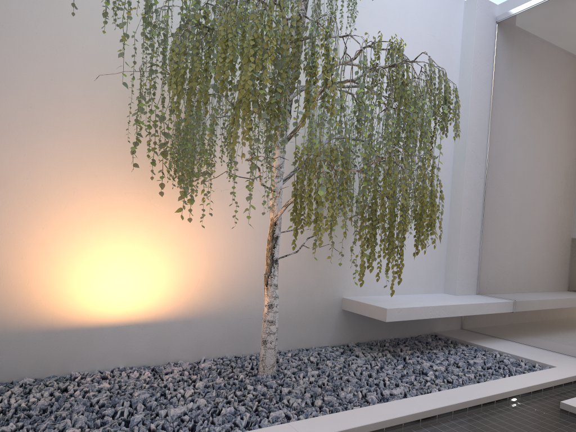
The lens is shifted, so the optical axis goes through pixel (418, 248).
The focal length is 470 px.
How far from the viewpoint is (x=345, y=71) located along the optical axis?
3996mm

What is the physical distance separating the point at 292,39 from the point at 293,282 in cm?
217

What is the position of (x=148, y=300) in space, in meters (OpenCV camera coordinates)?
(-1.83, 0.35, 3.18)

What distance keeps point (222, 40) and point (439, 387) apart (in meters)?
2.27

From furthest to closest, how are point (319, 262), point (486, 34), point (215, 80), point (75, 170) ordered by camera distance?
point (486, 34) → point (319, 262) → point (75, 170) → point (215, 80)

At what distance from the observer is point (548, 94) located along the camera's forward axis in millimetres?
4273

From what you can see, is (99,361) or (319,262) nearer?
(99,361)

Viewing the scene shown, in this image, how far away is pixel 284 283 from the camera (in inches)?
148

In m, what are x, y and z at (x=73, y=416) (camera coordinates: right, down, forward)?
(-1.66, 0.81, 2.28)

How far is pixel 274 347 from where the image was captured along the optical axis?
10.3 feet

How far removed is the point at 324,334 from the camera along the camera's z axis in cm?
401

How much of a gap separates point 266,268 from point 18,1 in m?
2.06

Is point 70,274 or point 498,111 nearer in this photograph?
point 70,274

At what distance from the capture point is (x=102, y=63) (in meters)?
2.95

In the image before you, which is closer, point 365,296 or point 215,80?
point 215,80

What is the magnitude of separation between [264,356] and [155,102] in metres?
1.85

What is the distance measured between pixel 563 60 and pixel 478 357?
2.67 m

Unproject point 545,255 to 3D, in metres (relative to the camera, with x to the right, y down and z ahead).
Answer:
(1.11, 0.06, 4.21)

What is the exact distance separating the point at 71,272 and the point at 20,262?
0.25 m

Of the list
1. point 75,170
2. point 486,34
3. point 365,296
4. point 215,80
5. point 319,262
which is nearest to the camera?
point 215,80

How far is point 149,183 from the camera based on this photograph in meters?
3.15

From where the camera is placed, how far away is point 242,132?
2.13 metres

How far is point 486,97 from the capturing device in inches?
188
